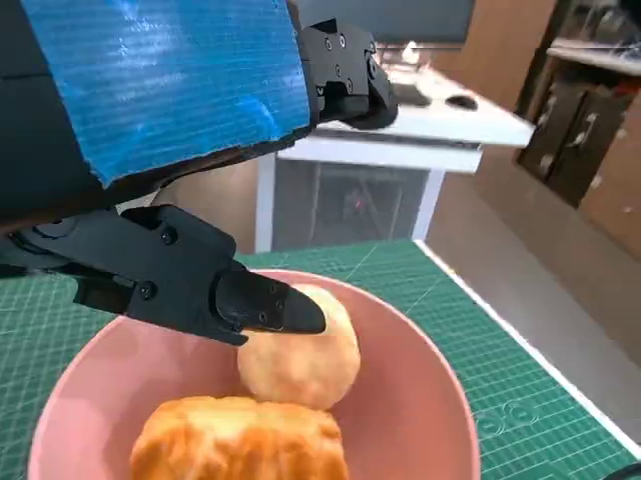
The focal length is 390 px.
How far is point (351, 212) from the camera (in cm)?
139.6
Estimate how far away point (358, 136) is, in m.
1.006
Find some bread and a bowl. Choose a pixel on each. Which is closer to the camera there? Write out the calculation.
Bread: pixel (196, 437), depth ~ 17.3 cm
Bowl: pixel (404, 417), depth ~ 22.3 cm
Depths: 17.3 < 22.3
Closer to the camera: bread
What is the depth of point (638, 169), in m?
2.051
